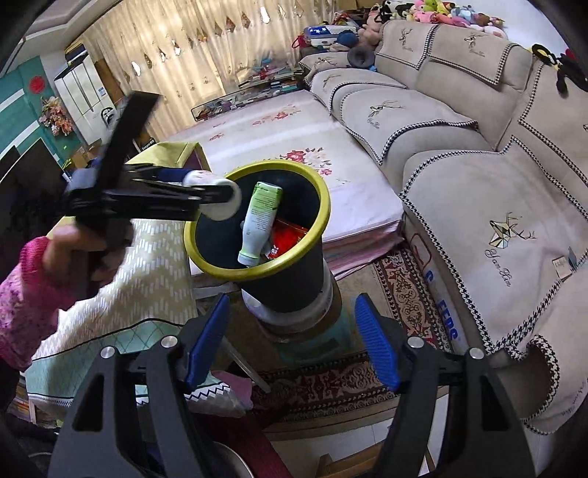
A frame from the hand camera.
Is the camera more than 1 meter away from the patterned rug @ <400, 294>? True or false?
False.
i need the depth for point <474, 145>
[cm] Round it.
Approx. 67 centimeters.
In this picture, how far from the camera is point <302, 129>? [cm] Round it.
Approx. 145 centimeters.
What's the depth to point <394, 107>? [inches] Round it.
Approx. 33 inches.
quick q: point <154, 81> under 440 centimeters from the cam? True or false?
True.
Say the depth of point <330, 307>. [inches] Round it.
Approx. 21 inches.
